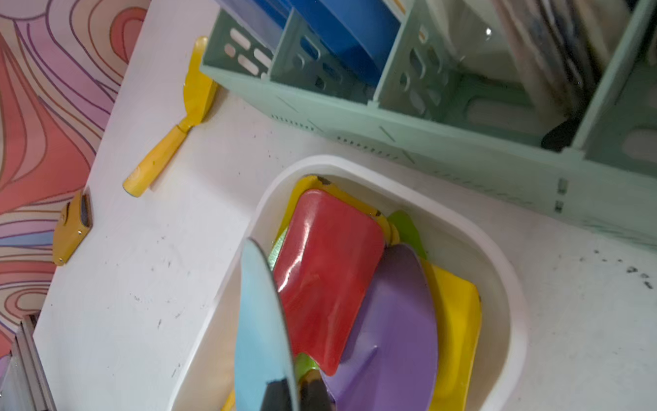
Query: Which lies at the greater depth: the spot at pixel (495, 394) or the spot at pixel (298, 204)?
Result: the spot at pixel (298, 204)
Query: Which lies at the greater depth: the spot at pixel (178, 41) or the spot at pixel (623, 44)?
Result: the spot at pixel (178, 41)
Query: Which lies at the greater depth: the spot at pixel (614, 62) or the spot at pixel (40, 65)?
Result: the spot at pixel (40, 65)
